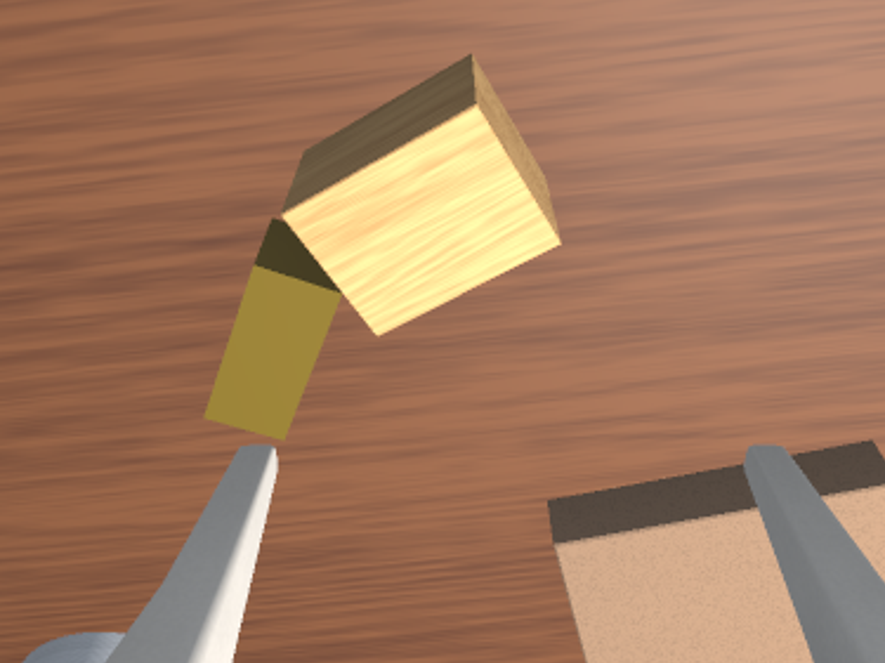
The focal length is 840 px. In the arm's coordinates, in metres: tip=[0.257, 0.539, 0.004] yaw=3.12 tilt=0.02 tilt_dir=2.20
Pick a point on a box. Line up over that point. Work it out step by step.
Box: pixel (706, 572)
Spot straight below the gripper: (492, 257)
Gap right in the picture ≈ 0.081 m
Gap up in the picture ≈ -0.144 m
Picture right, in the arm's axes = (cos(yaw), sin(yaw)) = (cos(3.12), sin(3.12)) = (-1.000, 0.022)
Picture up, in the arm's axes = (-sin(yaw), cos(yaw)) = (-0.022, -1.000)
Move = gap right · picture right + gap up · picture up = 0.081 · (-1.000, 0.022) + (-0.144) · (-0.022, -1.000) = (-0.078, 0.146) m
New position = tip + move = (0.257, 0.539) + (-0.078, 0.146) = (0.179, 0.685) m
Distance to move = √((-0.078)² + 0.146²) = 0.166 m
Lined up before the move (within 0.02 m)? 0.166 ≥ 0.02, so no
